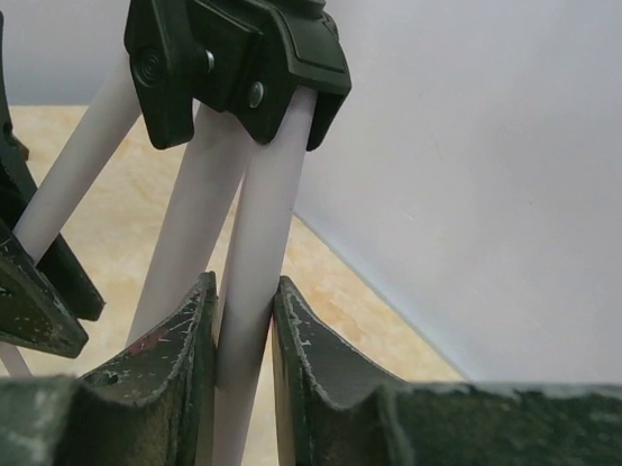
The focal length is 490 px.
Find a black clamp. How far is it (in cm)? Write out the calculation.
Position in the image: (230, 38)
Edges: (129, 55), (343, 56)
Apparent span = √((343 − 129)² + (56 − 55)²) = 214 px
True span ≈ 5.9 cm
Distance = focal length × true span / apparent span = 490 × 5.9 / 214 = 13.5 cm
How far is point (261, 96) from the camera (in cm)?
13.1
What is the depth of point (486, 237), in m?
0.526
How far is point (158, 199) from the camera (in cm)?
57.2
